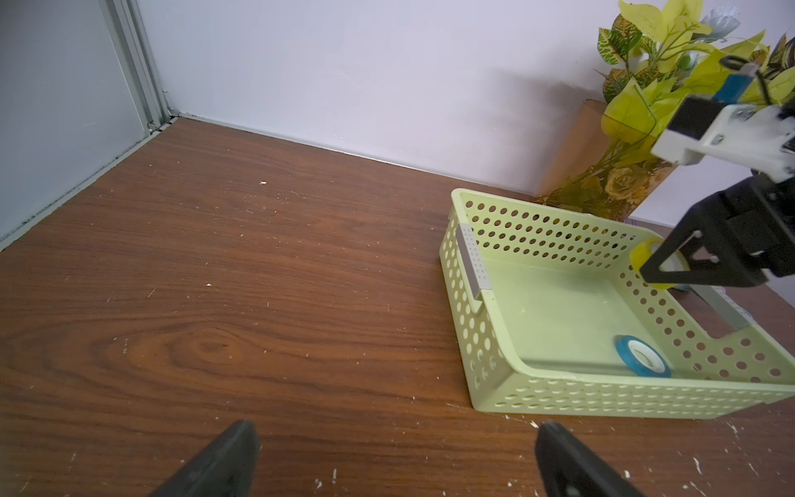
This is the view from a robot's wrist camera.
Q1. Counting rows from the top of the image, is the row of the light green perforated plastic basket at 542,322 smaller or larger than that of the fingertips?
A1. smaller

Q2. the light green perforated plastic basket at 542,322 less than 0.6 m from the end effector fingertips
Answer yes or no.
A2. yes

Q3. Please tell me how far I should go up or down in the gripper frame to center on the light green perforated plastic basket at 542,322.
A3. 0.113 m down

